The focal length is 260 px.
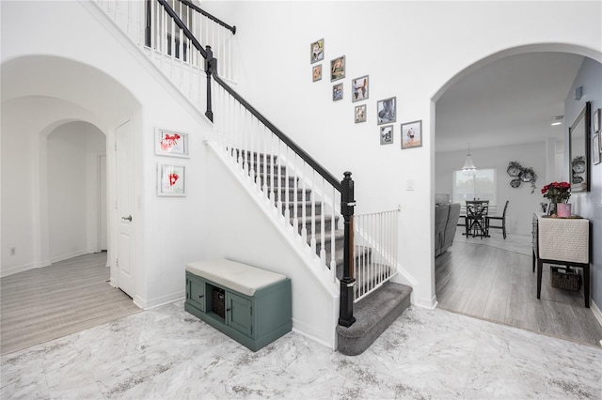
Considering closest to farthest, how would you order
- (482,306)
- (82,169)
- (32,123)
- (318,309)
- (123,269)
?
(318,309) < (482,306) < (123,269) < (32,123) < (82,169)

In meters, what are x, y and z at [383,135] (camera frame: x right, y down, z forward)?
(0.92, -0.72, 2.96)

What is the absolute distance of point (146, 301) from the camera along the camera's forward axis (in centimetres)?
273

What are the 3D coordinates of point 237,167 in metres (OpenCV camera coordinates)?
(-0.69, -0.35, 2.88)

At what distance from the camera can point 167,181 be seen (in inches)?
115

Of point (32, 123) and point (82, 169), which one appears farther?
point (82, 169)

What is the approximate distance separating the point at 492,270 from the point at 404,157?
2606 mm

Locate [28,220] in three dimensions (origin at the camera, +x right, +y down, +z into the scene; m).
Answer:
(-4.36, 0.32, 4.24)

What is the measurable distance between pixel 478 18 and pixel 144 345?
3.96 meters

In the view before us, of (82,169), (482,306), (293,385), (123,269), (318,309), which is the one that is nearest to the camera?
(293,385)

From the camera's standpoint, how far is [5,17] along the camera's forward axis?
1.94 m

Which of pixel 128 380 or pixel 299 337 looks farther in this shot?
pixel 299 337

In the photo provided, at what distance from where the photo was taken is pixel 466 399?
1.49 m

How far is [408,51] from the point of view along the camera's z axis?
2.79 metres

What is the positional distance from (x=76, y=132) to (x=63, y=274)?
281cm

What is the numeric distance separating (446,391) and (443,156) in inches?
388

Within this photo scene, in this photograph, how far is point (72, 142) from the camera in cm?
506

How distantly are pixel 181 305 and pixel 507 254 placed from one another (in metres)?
5.69

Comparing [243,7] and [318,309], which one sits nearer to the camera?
[318,309]

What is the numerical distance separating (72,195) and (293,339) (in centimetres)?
533

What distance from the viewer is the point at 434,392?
5.06 ft

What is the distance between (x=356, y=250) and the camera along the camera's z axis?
278cm

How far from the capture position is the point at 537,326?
228 centimetres
